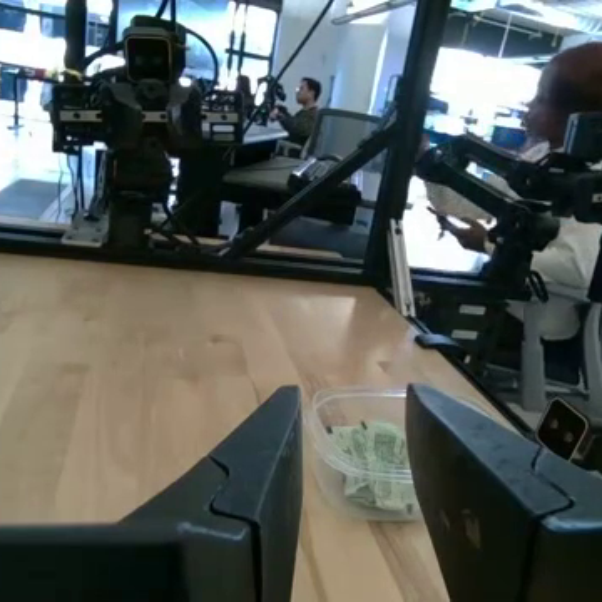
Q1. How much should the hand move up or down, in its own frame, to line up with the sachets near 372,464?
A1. Down: 0.178 meters

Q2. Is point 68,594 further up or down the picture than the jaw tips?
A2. Down

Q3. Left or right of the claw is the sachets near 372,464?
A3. Right

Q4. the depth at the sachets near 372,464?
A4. 0.381 meters

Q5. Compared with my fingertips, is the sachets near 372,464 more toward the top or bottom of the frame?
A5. Bottom

